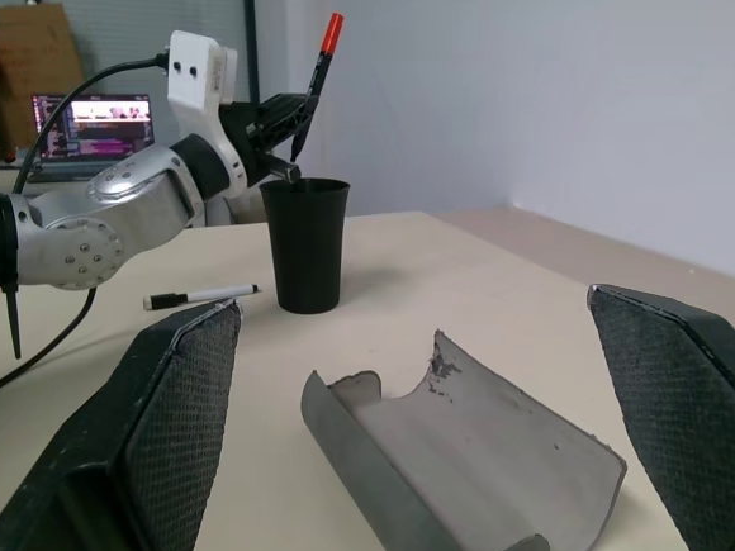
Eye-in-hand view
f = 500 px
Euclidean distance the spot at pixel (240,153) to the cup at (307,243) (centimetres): 10
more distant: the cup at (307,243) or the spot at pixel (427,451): cup at (307,243)
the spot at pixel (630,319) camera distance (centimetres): 8
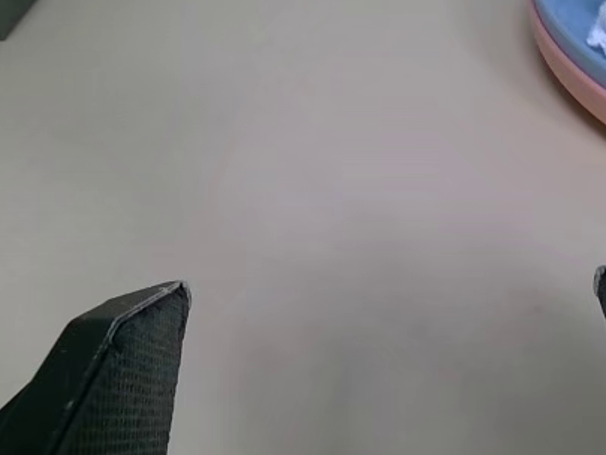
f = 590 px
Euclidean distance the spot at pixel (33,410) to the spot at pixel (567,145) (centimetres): 21
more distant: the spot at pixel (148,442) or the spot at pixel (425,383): spot at pixel (425,383)
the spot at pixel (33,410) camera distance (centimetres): 6
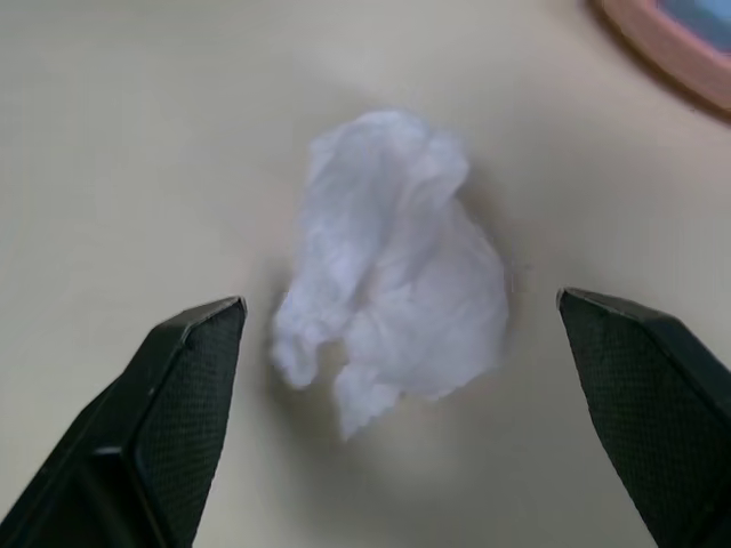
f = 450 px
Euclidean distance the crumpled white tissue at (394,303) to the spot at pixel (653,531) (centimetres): 6
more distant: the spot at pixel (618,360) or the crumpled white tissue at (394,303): crumpled white tissue at (394,303)
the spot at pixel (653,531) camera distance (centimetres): 7
